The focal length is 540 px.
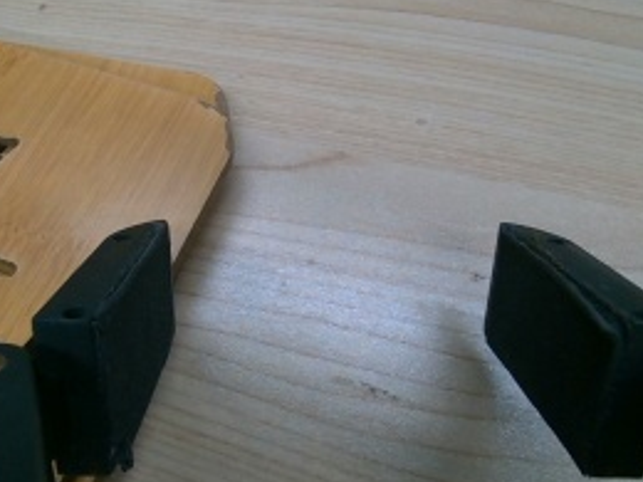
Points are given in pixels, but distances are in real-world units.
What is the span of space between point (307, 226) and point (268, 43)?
0.195ft

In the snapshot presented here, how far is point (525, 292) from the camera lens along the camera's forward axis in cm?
8.6

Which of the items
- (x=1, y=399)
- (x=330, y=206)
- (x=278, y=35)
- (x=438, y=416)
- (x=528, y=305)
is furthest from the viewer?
(x=278, y=35)

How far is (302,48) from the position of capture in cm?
15.1

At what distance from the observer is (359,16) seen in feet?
0.515

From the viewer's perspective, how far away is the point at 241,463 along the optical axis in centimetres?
10.2

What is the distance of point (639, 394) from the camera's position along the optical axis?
0.069 meters

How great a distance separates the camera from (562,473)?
0.103 m

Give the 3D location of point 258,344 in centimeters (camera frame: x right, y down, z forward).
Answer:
(-1.3, 2.2, 11.2)

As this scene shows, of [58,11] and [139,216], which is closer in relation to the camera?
[139,216]

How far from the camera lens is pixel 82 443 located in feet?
0.220

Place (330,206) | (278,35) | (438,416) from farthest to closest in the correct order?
(278,35) > (330,206) > (438,416)

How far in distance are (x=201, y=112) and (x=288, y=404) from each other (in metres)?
0.072

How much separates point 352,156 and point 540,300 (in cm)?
6.5

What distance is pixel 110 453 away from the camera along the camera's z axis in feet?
0.222

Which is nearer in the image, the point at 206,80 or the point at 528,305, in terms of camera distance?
the point at 528,305

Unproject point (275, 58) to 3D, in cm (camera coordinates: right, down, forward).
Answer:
(-1.3, -5.1, 14.8)

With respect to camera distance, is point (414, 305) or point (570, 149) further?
point (570, 149)

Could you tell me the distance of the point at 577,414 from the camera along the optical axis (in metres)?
0.074

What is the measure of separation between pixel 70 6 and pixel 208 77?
53 millimetres

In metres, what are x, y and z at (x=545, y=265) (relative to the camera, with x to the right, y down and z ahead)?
(0.033, 0.004, 0.081)

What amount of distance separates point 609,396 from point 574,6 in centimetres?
13.3
